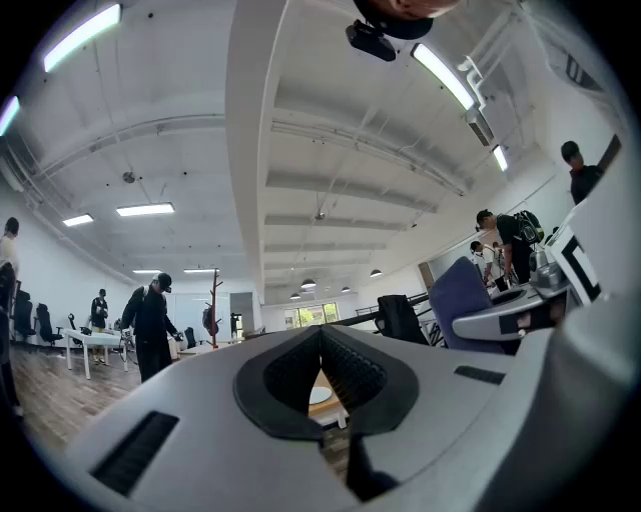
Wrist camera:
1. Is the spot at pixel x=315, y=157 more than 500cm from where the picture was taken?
No.
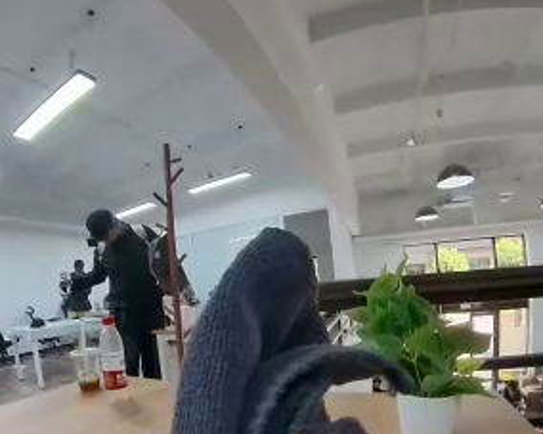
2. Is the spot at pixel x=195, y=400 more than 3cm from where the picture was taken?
Yes.
